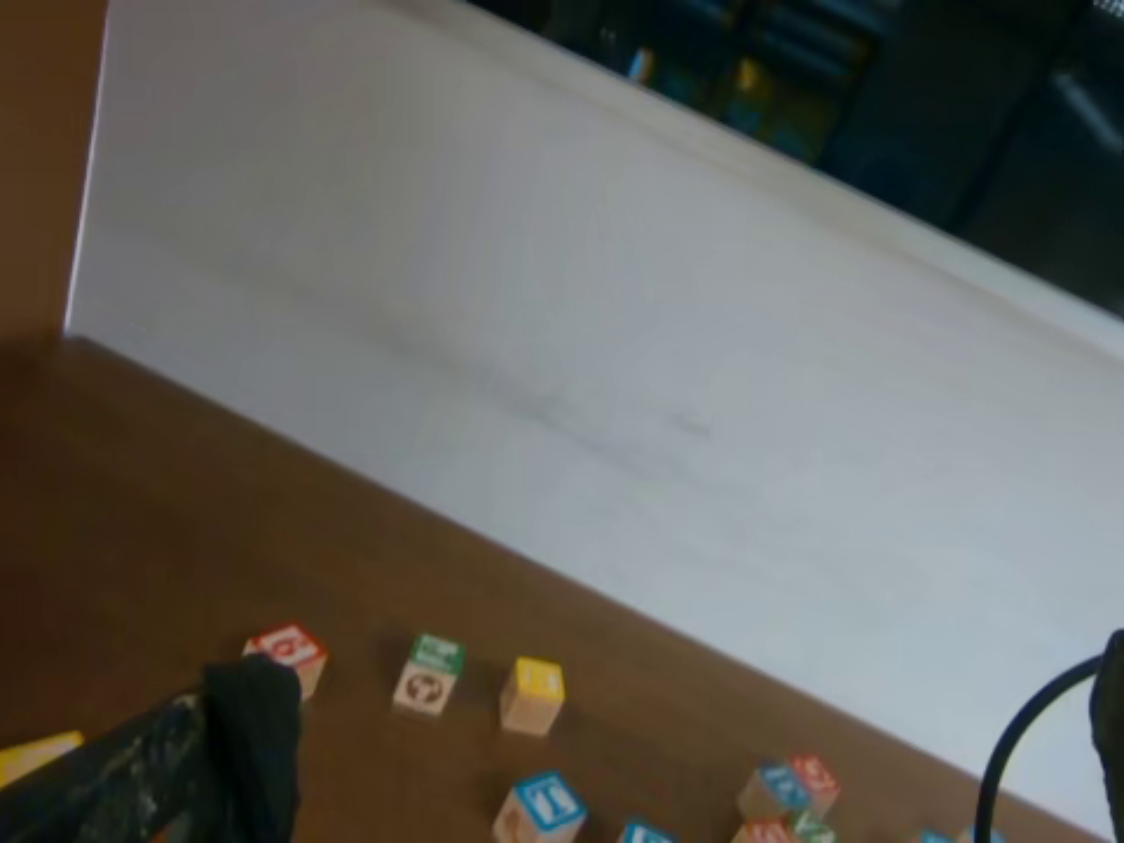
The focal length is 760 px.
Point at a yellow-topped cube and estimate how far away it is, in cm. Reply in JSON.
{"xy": [535, 694], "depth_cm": 46.4}
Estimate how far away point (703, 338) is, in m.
0.599
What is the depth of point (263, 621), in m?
0.463
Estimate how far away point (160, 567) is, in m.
0.465
